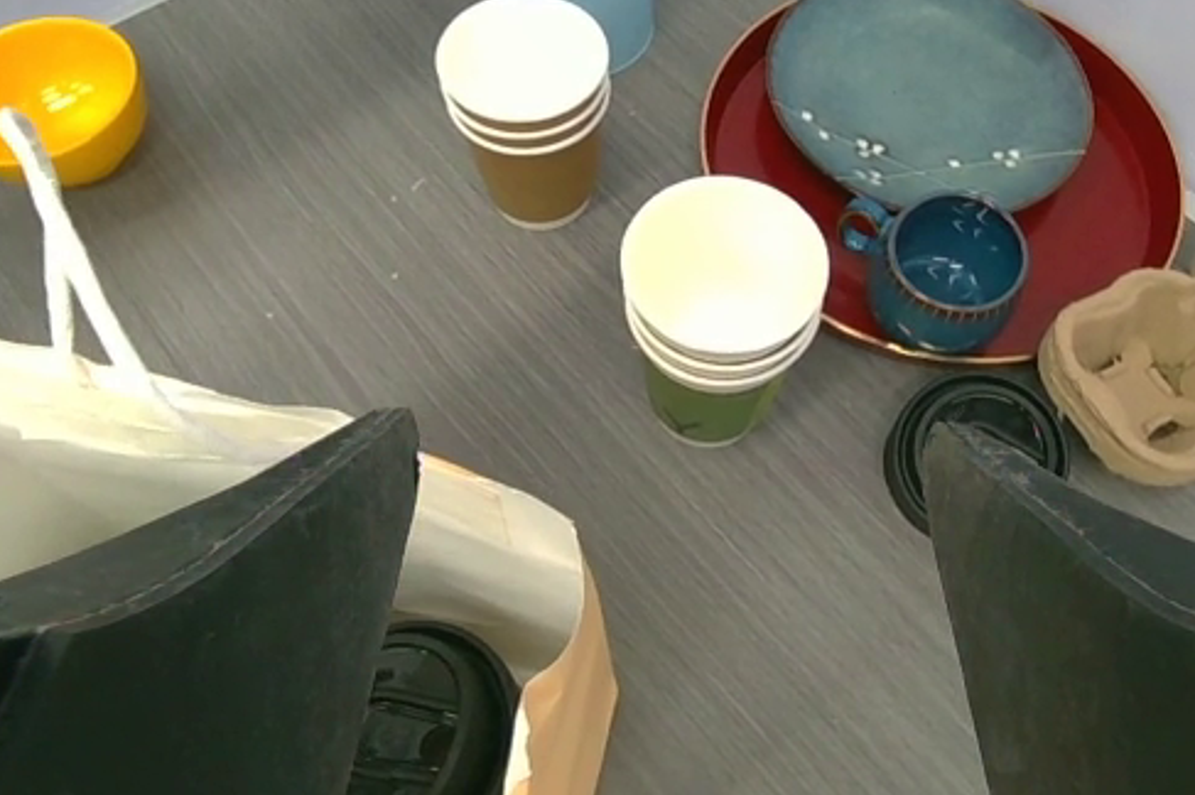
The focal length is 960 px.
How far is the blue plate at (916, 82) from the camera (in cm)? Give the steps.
True size ≈ 20.8 cm
Edges: (768, 84), (1087, 91)
Apparent size = √((1087 − 768)² + (91 − 84)²) = 319 px
Distance from the camera = focal length × true size ÷ apparent size = 960 × 20.8 ÷ 319 = 62.6 cm
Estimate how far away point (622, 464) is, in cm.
51.4
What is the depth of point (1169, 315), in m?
0.516
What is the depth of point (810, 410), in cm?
53.4
